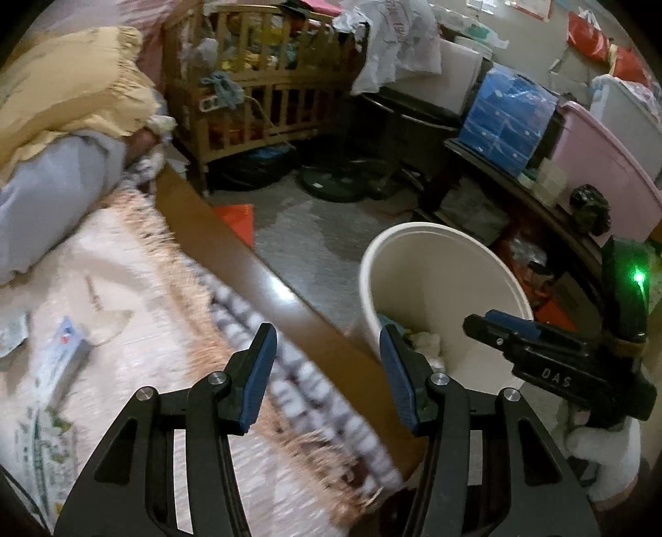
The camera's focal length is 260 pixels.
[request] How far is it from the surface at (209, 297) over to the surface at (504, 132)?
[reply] From the surface at (209, 297) to the surface at (504, 132) it is 952 mm.
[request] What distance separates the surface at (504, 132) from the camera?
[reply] From the lens, the surface at (504, 132) is about 618 mm away.
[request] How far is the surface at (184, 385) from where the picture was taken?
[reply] The surface at (184, 385) sits 161 mm from the camera.
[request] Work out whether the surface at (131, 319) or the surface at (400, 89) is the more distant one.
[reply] Of the surface at (131, 319) and the surface at (400, 89), the camera is farther from the surface at (400, 89).
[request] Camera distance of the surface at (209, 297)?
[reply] By my estimate, the surface at (209, 297) is 199 mm from the camera.
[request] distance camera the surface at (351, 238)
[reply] The estimated depth of the surface at (351, 238) from the camera is 990 mm.
